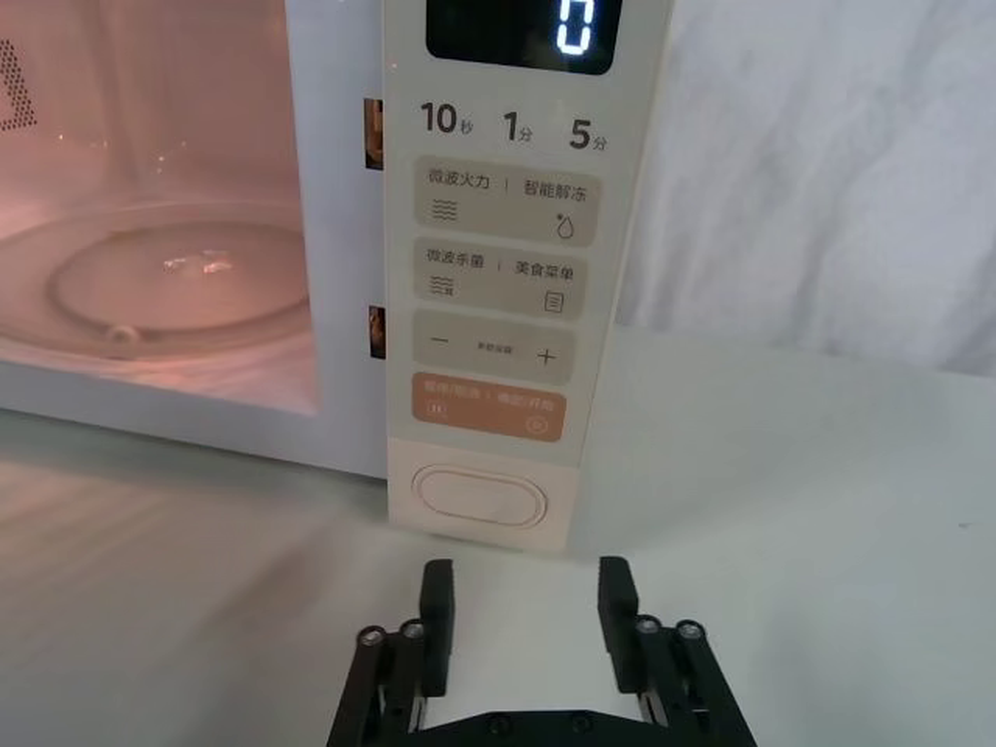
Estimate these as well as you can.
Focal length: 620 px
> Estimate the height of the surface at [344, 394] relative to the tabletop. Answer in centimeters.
8.0 cm
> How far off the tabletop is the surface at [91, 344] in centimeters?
5.1 cm
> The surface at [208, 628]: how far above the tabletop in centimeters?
0.0 cm
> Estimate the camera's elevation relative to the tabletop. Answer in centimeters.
22.3 cm
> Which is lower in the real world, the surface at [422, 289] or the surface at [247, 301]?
the surface at [247, 301]
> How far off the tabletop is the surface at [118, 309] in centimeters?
5.0 cm
